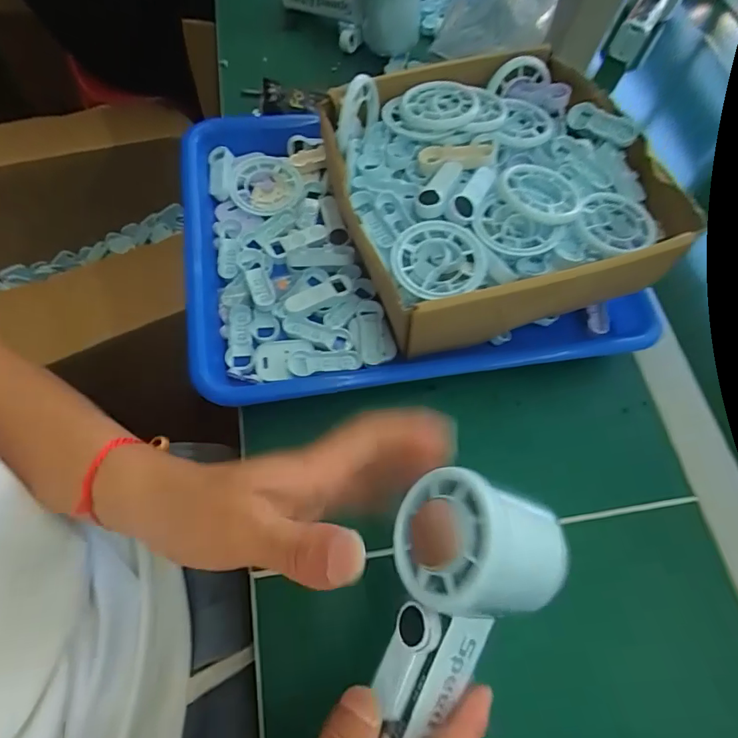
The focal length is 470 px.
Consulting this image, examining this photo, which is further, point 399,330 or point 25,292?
point 25,292

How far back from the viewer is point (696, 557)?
301 mm

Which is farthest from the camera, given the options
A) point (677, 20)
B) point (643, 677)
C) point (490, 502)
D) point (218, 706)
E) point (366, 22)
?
point (677, 20)

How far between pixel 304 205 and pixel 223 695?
14.56 inches

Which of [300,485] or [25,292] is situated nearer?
[300,485]

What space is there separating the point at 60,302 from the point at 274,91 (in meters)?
0.41

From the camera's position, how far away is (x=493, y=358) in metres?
0.32

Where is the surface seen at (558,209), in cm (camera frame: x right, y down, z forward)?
(12.1, -10.2, 30.1)

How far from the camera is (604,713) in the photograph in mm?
276

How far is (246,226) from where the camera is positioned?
37.0 centimetres

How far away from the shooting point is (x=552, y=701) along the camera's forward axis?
0.926 ft

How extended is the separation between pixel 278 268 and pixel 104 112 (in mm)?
670

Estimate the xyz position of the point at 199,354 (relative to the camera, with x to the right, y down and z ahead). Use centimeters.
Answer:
(-11.2, -1.0, 31.1)

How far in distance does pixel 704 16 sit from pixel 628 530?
66.4cm

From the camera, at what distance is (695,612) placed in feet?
0.95

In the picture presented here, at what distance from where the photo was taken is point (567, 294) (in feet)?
0.97

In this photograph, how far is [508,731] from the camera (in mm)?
274

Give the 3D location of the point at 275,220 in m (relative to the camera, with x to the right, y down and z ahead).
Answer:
(-0.074, -0.118, 0.373)

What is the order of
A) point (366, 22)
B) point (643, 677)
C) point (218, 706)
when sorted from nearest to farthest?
point (643, 677) → point (218, 706) → point (366, 22)

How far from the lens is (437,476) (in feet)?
0.70

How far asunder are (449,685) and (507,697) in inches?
4.50

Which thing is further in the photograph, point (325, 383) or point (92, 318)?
point (92, 318)

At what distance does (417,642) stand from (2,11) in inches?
49.80
